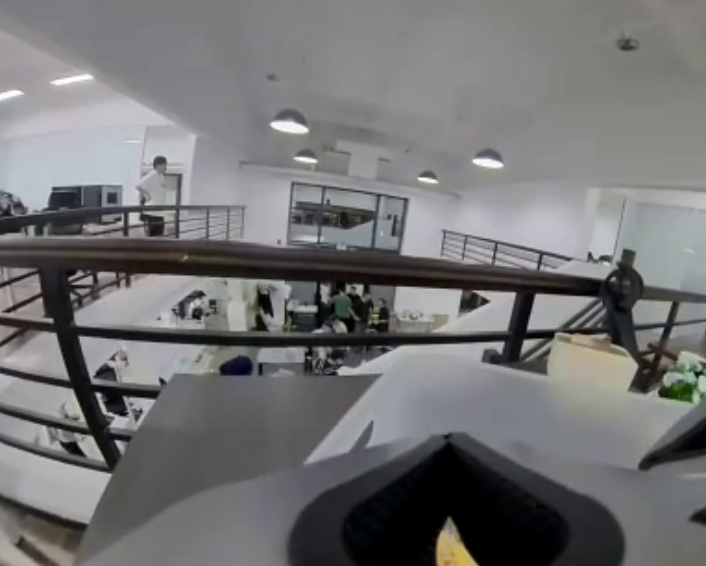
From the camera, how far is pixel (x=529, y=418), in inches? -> Approx. 8.5 inches.
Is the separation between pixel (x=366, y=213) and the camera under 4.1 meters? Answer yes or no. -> No.
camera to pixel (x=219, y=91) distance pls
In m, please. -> Approx. 3.434 meters.
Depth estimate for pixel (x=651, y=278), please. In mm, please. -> Approx. 2888 millimeters.
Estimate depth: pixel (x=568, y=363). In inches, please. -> Approx. 19.6 inches.
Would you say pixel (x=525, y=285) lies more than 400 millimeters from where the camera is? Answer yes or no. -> Yes.
